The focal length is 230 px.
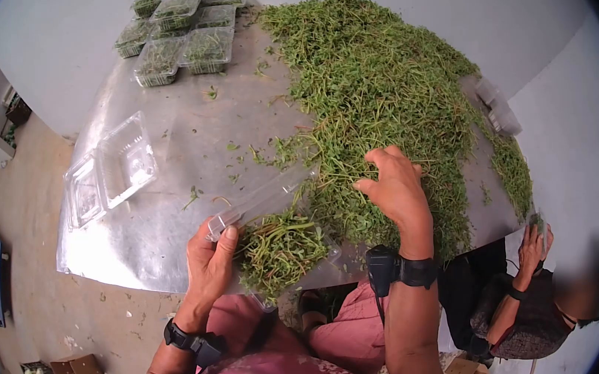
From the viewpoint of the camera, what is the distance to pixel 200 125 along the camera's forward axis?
0.379 metres

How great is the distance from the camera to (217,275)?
246 millimetres

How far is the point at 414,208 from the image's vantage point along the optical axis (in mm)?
244

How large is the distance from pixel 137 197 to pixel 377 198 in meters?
0.374

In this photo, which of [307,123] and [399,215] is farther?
[307,123]

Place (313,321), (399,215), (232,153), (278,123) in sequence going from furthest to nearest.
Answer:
(313,321)
(278,123)
(232,153)
(399,215)

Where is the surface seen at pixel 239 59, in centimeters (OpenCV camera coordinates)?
(-13.7, -29.5, 45.5)

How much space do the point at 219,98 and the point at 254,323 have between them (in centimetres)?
45.5

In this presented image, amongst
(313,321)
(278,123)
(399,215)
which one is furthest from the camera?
(313,321)

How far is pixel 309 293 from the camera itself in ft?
2.212

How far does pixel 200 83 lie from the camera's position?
41.3 cm

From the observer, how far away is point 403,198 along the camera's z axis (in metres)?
0.252

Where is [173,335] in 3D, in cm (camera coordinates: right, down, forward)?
(-17.4, 20.7, 23.2)

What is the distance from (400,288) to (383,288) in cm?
2.6

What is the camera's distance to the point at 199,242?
252 mm

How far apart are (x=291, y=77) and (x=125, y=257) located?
0.480 m

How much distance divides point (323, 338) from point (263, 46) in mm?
663

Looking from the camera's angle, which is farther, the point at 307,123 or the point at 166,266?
the point at 307,123

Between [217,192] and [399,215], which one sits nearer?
[399,215]

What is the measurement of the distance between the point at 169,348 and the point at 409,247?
0.364 meters

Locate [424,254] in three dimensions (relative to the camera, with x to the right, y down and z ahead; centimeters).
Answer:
(15.1, 8.1, 23.8)

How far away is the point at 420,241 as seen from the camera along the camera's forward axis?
0.238m

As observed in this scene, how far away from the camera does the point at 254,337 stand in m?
0.359
